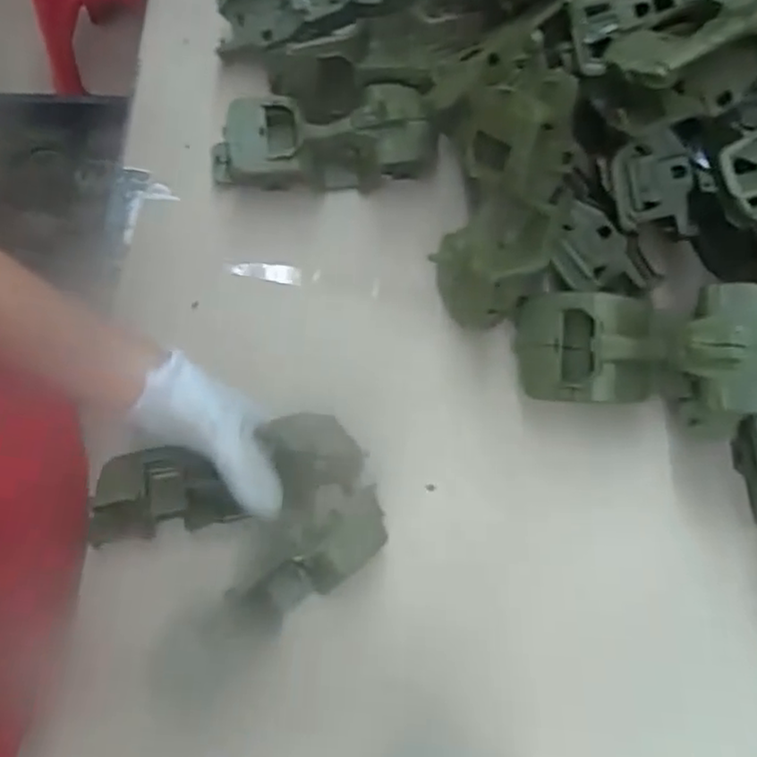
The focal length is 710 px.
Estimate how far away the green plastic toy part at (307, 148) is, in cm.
60.7
